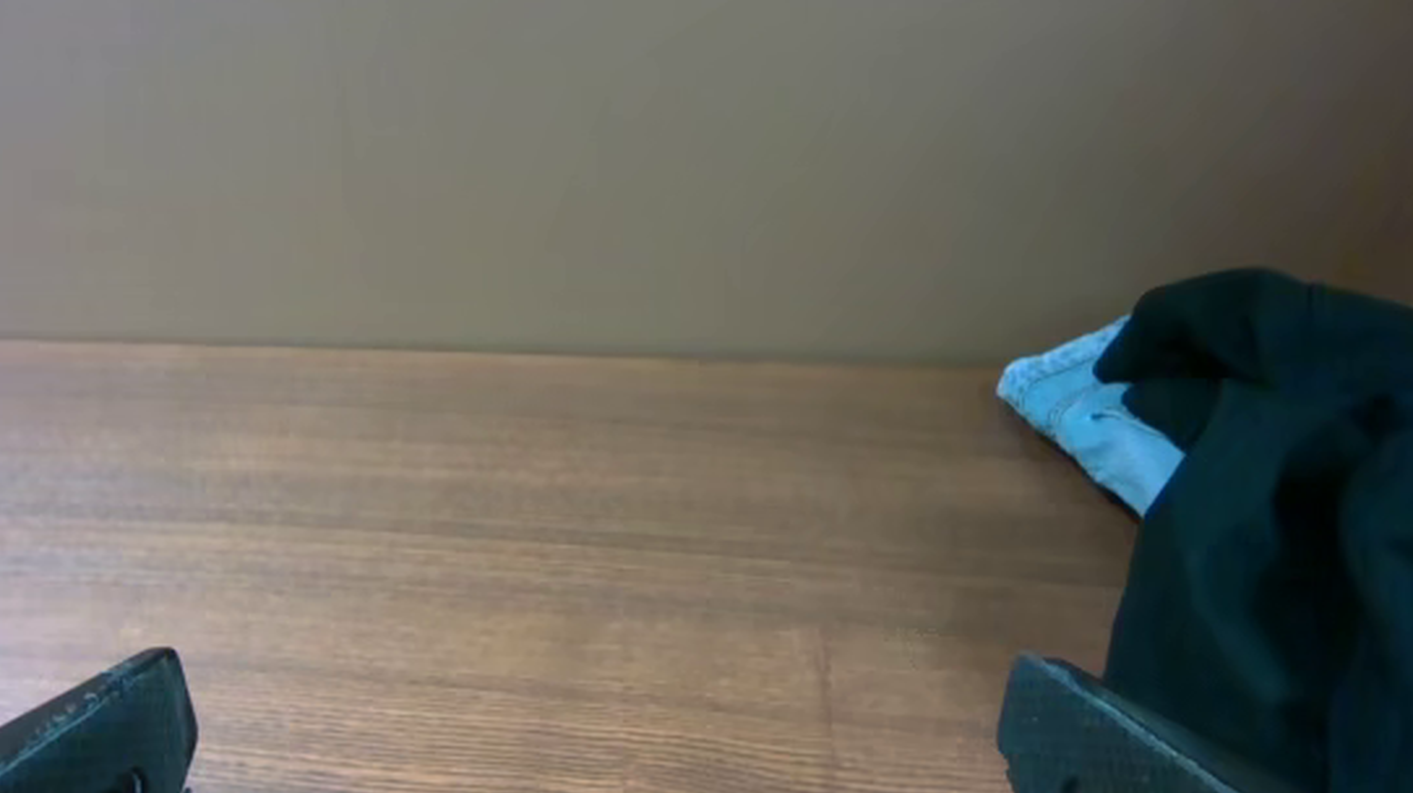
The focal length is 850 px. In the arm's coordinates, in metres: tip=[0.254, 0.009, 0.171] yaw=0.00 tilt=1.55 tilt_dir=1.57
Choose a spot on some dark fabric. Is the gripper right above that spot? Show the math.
Dark fabric: at (1286, 622)
Spot straight below the gripper: below the image
Error right in the image ~ 0.207 m
Error up in the image ~ 0.133 m
Image right, in the arm's axes = (cos(yaw), sin(yaw)) = (cos(0.00), sin(0.00)) = (1.000, 0.000)
Image up, in the arm's axes = (-sin(yaw), cos(yaw)) = (0.000, 1.000)
Move = error right * image right + error up * image up = 0.207 * (1.000, 0.000) + 0.133 * (0.000, 1.000) = (0.207, 0.133) m
New position = tip + move = (0.254, 0.009) + (0.207, 0.133) = (0.461, 0.142) m
Length of the move = sqrt(0.207**2 + 0.133**2) = 0.246 m
Lined up (within 0.02 m)? 0.246 >= 0.02, so no
